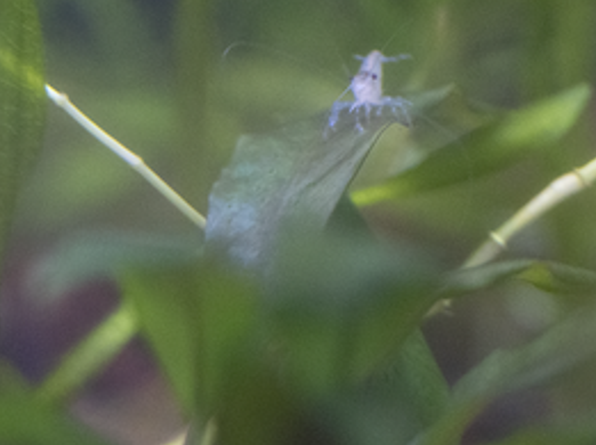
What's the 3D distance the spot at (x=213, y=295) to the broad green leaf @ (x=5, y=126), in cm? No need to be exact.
5 centimeters
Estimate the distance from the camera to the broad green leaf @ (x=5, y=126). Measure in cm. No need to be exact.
11 centimeters
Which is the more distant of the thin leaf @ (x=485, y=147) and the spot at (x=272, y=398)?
the thin leaf @ (x=485, y=147)
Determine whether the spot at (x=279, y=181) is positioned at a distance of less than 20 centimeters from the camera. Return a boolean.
true
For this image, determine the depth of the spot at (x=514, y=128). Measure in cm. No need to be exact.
12 centimeters
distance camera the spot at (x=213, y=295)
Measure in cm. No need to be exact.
8 centimeters
